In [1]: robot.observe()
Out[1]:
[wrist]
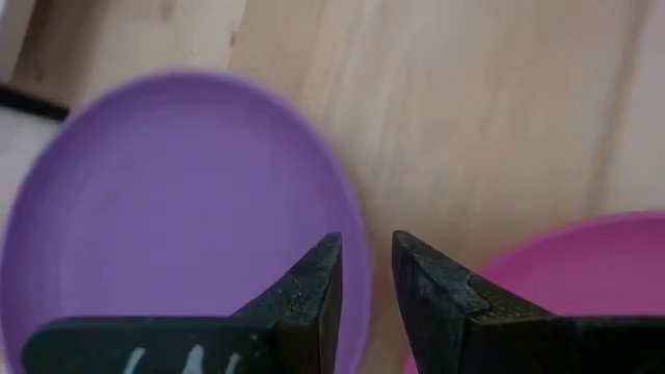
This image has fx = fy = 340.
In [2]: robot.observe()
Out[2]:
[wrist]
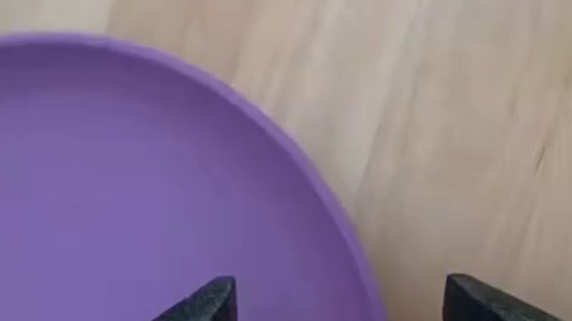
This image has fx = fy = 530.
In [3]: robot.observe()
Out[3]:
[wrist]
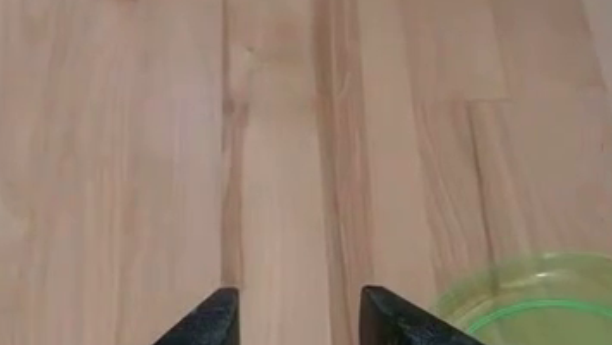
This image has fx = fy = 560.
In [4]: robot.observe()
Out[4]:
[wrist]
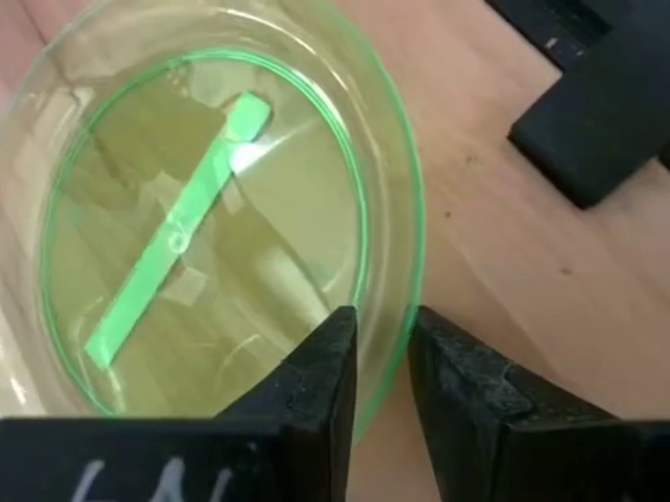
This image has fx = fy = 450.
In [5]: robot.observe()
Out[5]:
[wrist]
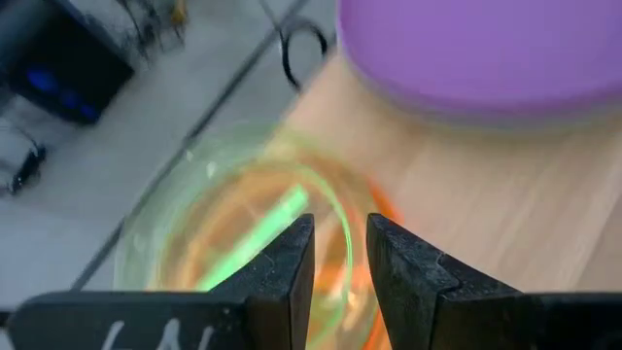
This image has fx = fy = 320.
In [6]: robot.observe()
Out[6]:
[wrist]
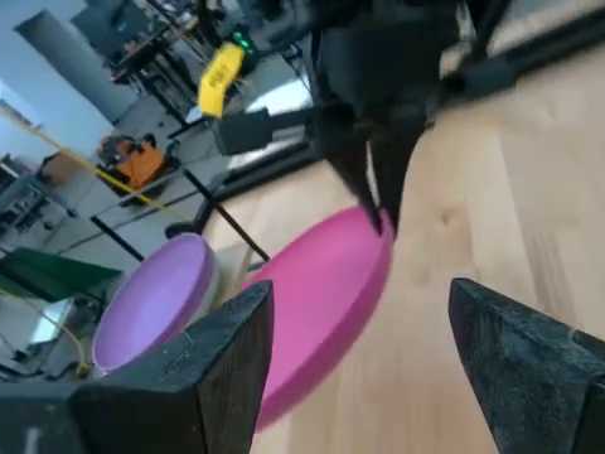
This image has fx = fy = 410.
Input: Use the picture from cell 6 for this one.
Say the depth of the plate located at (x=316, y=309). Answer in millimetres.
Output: 261
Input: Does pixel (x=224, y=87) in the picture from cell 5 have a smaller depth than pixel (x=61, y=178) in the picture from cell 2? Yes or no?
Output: No.
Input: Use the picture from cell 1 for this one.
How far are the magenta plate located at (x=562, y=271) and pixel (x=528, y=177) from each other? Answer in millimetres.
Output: 42
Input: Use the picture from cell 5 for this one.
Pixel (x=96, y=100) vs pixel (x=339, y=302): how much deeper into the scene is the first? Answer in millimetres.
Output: 1690
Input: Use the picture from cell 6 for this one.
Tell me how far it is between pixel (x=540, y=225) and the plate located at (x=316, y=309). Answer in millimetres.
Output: 247
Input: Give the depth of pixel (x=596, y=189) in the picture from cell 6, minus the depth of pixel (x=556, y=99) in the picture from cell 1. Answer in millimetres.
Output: 208
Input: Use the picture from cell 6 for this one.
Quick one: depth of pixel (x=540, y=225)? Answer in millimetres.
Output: 371
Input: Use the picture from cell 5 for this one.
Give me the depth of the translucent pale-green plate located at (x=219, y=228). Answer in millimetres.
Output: 195
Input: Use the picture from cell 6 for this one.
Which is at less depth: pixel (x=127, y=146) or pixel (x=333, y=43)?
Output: pixel (x=333, y=43)
